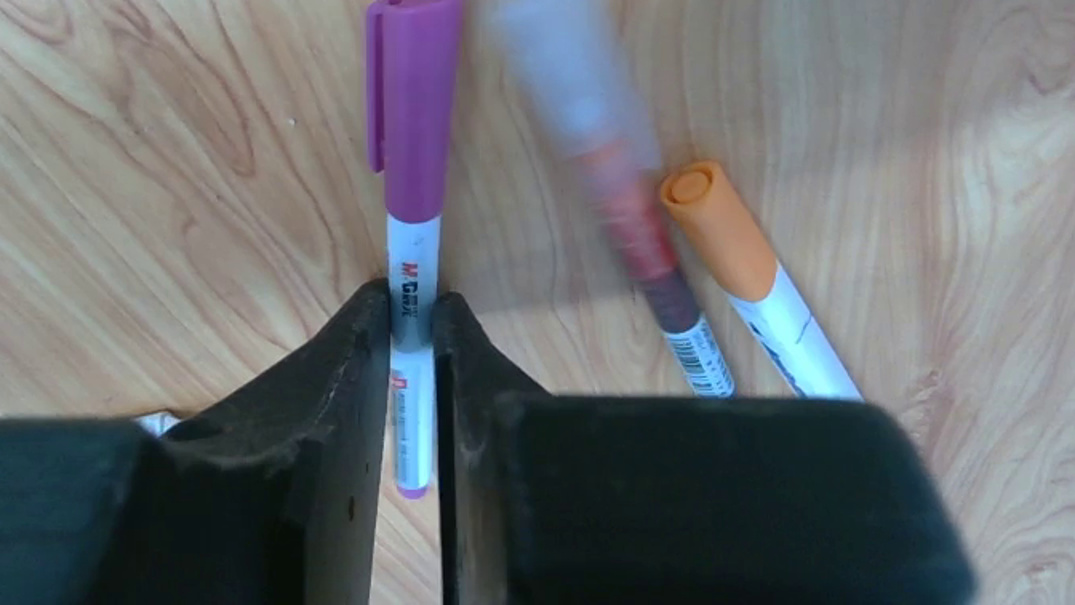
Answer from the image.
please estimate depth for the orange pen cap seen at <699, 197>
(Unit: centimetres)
12.5 cm
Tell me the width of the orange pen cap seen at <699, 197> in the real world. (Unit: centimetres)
1.2 cm
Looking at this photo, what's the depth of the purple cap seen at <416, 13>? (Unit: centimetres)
10.1 cm
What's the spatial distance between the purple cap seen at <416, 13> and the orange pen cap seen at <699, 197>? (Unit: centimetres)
6.2 cm
